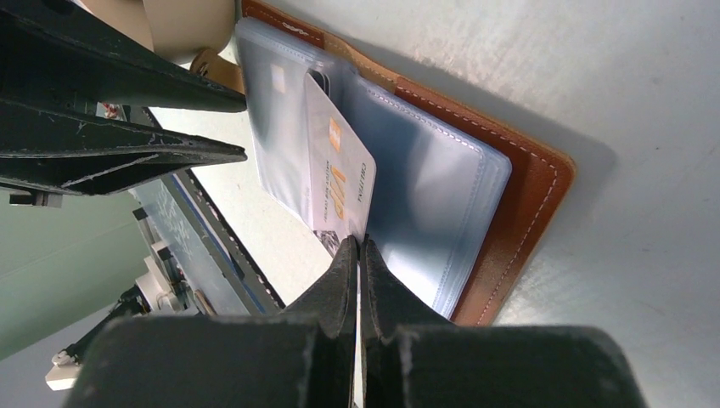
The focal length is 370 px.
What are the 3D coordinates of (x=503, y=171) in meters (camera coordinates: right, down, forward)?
(0.039, -0.009, 0.100)

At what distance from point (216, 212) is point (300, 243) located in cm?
17.2

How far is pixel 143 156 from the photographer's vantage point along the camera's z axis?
0.546 feet

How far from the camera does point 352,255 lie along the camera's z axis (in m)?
0.12

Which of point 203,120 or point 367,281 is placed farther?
point 203,120

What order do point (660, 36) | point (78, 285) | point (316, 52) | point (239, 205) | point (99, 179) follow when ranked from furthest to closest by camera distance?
point (78, 285), point (239, 205), point (99, 179), point (316, 52), point (660, 36)

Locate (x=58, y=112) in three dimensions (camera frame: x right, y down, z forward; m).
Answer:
(-0.109, -0.033, 0.129)

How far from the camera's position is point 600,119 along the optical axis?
8.3 cm

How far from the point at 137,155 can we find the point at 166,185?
367 millimetres

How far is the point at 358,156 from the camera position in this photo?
12.6 centimetres

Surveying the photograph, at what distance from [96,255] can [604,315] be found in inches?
78.97

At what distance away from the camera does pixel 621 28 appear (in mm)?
73

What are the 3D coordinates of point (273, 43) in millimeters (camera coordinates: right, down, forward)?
(-35, -63, 143)

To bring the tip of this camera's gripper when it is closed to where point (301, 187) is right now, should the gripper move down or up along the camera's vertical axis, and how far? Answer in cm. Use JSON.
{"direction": "up", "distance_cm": 2.5}

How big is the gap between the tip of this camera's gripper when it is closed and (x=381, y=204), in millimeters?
19

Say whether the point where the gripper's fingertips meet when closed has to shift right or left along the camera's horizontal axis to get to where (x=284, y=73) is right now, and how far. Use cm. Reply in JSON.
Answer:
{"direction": "left", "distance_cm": 3.0}

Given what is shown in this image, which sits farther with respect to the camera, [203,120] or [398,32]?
[203,120]

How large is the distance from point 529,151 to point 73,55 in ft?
0.54

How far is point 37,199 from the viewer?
166mm

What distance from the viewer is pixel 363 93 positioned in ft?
0.42

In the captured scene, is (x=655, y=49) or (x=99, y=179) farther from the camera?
(x=99, y=179)

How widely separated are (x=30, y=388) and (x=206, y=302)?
5.555 feet

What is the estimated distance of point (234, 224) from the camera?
35.0 centimetres

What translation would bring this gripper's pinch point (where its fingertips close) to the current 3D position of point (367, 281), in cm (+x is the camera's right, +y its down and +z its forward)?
(0.3, 0.4, -5.2)

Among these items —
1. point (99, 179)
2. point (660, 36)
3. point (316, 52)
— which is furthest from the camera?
point (99, 179)

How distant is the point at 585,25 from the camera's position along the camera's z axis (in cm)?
7.7

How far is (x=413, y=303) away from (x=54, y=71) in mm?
173
